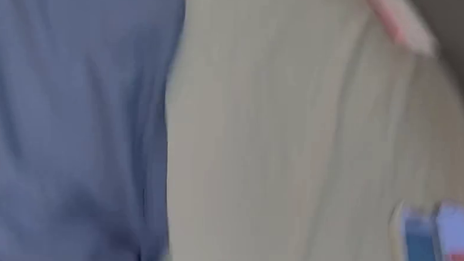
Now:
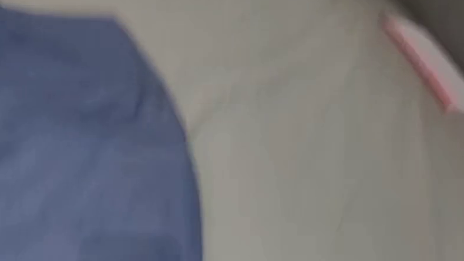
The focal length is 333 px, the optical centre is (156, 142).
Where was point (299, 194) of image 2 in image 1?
[250, 29]
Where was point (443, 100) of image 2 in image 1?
[393, 33]
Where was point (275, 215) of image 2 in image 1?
[233, 32]
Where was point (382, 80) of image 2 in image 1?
[338, 3]
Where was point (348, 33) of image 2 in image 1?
out of view
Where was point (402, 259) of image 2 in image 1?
[318, 81]
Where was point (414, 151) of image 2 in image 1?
[348, 42]
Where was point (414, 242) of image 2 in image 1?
[331, 79]
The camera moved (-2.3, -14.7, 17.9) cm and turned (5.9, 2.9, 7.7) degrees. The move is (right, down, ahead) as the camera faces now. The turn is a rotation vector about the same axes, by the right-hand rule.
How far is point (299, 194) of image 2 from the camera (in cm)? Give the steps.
Match in image 1: (250, 29)
Lens distortion: too large to triangulate
Estimated depth ~ 21.9 cm
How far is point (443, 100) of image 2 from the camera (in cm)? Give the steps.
Match in image 1: (393, 33)
Lens distortion: too large to triangulate
Estimated depth ~ 35.9 cm
